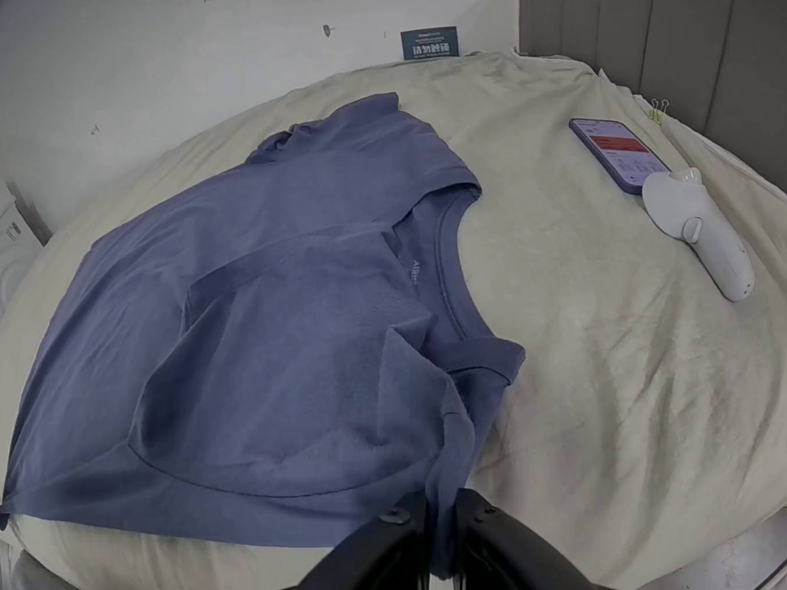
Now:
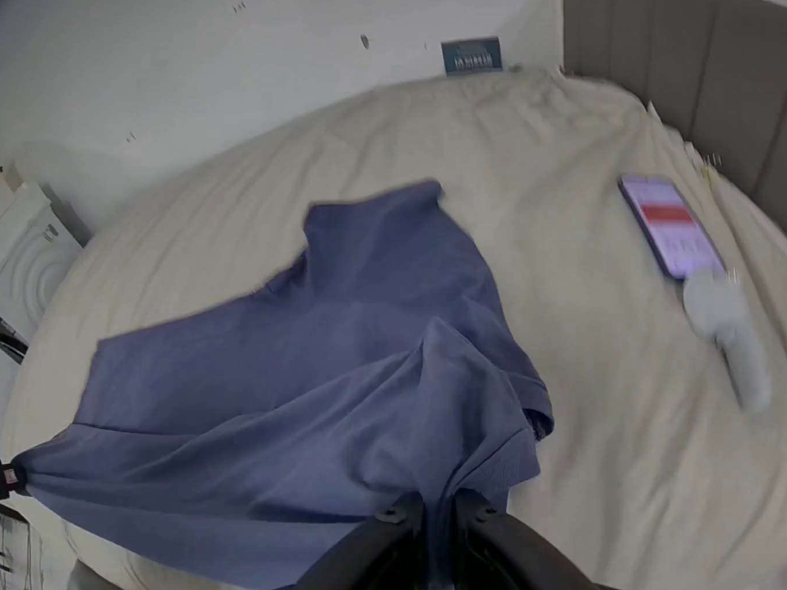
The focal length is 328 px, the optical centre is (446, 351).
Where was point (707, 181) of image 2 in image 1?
[657, 122]
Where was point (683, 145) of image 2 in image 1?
[632, 96]
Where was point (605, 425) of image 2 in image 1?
[579, 305]
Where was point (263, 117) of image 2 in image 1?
[224, 107]
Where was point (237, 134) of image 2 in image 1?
[198, 124]
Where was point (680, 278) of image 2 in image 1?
[638, 188]
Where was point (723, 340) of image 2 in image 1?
[690, 234]
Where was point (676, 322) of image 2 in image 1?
[640, 219]
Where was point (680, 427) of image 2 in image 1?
[665, 309]
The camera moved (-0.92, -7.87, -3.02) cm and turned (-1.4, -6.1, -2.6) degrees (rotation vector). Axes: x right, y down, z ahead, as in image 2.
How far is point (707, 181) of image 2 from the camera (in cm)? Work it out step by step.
In image 1: (657, 122)
Lens distortion: too large to triangulate
Estimated depth: about 29.7 cm
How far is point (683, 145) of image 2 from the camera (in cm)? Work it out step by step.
In image 1: (632, 96)
Lens distortion: too large to triangulate
Estimated depth: about 32.6 cm
